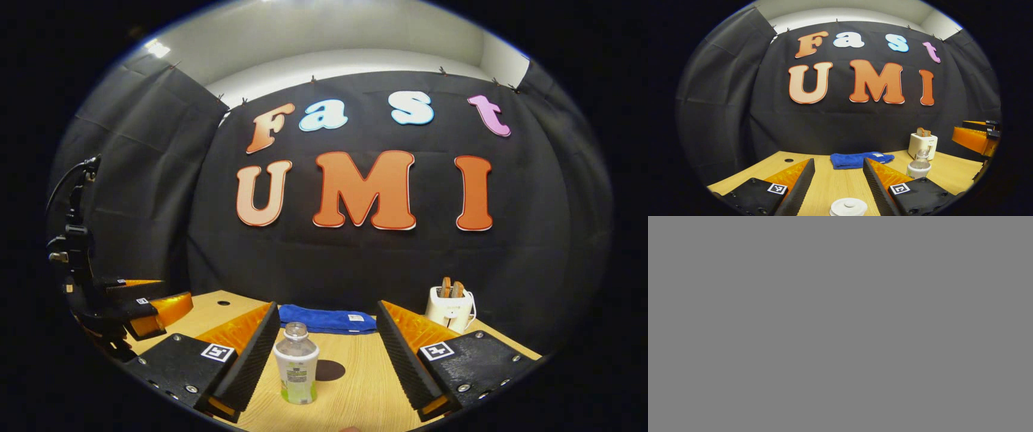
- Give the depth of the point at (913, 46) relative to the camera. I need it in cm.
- 65.1 centimeters
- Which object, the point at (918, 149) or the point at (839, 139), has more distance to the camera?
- the point at (839, 139)
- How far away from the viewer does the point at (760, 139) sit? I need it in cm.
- 66.6 centimeters
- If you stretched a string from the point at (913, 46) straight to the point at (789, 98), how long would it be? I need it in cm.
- 112.8 centimeters
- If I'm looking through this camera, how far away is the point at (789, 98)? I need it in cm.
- 69.5 centimeters
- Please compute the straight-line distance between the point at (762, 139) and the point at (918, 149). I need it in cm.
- 107.6 centimeters
